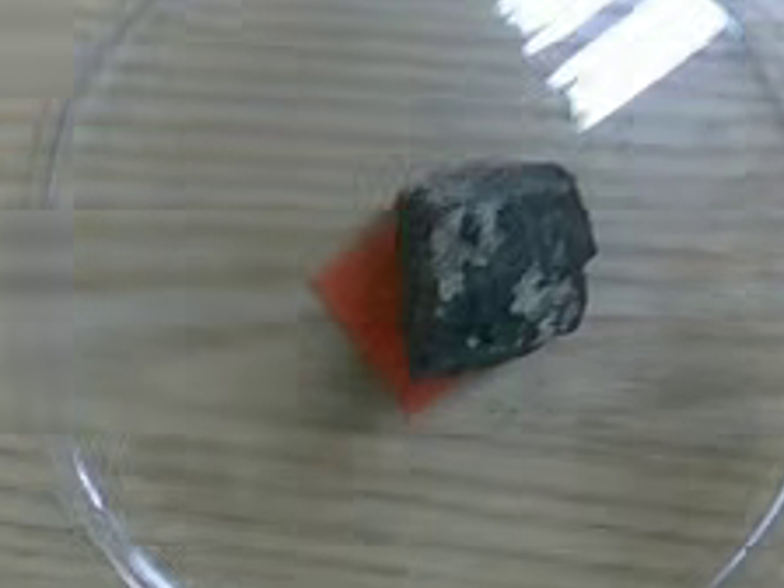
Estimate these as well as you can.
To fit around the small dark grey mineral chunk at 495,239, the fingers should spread 20 mm.
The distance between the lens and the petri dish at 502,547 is 158 mm.
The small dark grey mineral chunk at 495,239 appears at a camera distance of 142 mm.
